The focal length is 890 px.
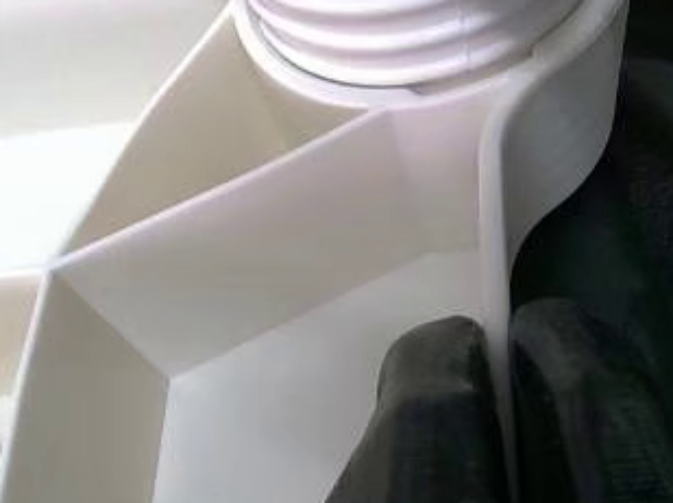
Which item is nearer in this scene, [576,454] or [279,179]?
[576,454]

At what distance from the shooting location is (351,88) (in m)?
0.121

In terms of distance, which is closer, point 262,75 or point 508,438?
point 508,438

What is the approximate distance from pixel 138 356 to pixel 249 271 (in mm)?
24

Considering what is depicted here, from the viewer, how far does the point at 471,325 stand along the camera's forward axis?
0.102 m

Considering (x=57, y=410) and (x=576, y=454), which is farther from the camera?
(x=57, y=410)

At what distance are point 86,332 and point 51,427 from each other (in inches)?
0.66

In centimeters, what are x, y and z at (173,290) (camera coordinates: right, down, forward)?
(-2.4, 0.6, 13.6)

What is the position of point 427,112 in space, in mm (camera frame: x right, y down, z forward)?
(13, -19, 120)

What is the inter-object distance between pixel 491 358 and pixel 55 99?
134 millimetres

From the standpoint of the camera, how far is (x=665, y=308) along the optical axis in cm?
12.4

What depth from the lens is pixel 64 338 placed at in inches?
5.11

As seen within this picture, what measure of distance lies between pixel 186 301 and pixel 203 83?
0.126 feet

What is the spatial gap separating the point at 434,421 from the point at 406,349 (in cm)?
2.9

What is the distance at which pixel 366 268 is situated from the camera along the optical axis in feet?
0.472

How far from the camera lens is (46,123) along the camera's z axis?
201 millimetres

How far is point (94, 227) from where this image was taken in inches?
5.51

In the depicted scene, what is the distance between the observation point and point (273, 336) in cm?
14.6

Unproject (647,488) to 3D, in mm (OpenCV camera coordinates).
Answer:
(21, 16, 58)

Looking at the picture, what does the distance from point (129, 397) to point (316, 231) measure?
39 millimetres

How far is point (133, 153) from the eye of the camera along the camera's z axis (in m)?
0.148
